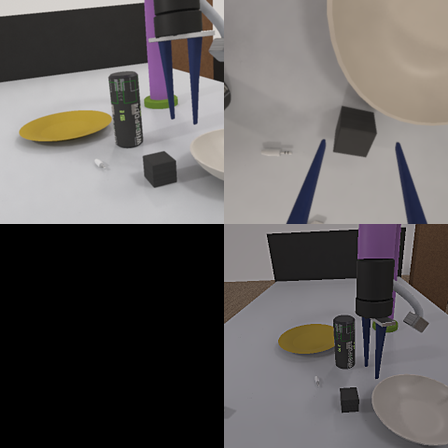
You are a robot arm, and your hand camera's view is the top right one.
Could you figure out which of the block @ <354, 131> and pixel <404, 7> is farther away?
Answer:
The block @ <354, 131> is further.
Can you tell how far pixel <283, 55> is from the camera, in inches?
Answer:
Looks like 6.3 in.
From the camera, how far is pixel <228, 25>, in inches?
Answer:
Roughly 5.9 in from the viewpoint.
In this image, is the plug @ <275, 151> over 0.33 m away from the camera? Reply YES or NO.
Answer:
NO
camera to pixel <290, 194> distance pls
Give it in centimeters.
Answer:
Maybe 29.8 cm.
